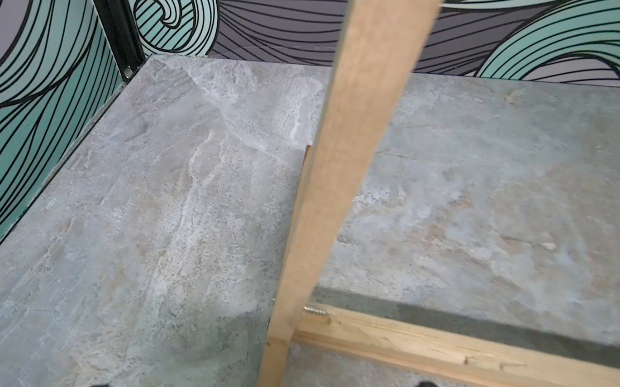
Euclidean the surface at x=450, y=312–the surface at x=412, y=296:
0.023 m
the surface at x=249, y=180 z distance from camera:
0.253 m
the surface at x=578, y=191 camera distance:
0.283 m
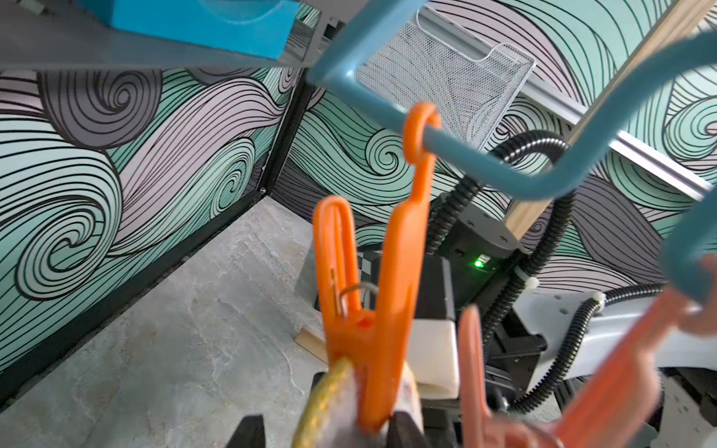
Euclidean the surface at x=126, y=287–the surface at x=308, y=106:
0.482 m
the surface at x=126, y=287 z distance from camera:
0.410 m
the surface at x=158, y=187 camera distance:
0.403 m
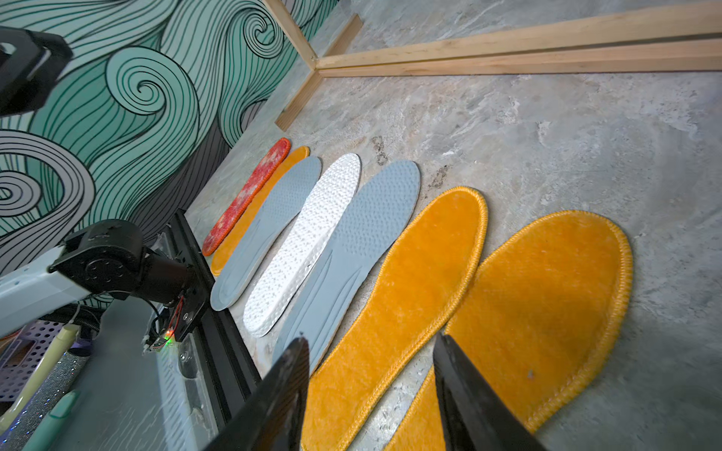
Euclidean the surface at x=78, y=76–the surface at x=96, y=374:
0.543 m
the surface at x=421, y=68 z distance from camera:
0.315 m
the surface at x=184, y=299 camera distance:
0.408 m
